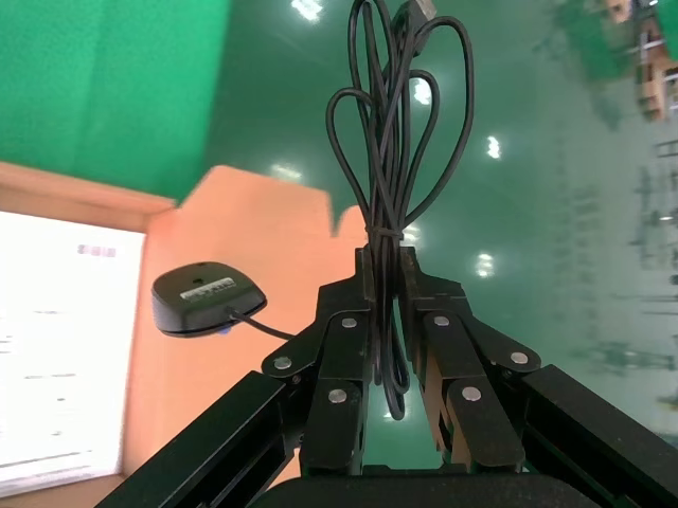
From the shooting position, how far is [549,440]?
3.50 inches

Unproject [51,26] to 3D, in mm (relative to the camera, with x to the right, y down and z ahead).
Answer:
(-230, -182, 377)

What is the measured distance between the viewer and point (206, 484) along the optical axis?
0.078 metres

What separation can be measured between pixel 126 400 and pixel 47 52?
0.290 meters

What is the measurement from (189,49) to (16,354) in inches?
12.28

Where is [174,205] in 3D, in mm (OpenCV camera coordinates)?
(-143, -42, 410)

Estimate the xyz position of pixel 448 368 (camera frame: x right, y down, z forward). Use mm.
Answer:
(23, 24, 95)

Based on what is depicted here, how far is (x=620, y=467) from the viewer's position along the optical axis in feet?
0.242

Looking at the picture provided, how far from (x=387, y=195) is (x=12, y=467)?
1.195 feet

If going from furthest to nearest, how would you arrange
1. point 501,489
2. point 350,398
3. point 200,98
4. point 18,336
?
point 200,98, point 18,336, point 350,398, point 501,489

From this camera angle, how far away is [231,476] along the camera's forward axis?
8.3cm

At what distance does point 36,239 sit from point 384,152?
12.86 inches

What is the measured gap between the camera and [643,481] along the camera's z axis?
2.75 inches

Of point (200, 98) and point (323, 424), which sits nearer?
point (323, 424)

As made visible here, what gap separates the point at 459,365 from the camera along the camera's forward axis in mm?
95

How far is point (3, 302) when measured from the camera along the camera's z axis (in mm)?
341

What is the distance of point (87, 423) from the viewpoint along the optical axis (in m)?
0.375

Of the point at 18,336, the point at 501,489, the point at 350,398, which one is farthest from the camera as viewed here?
the point at 18,336

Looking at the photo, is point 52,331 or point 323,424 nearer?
point 323,424

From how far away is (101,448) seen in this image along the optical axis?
1.249 ft

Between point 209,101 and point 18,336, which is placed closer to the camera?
point 18,336

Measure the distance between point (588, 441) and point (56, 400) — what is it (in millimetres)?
393

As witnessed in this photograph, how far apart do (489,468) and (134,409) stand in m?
0.385
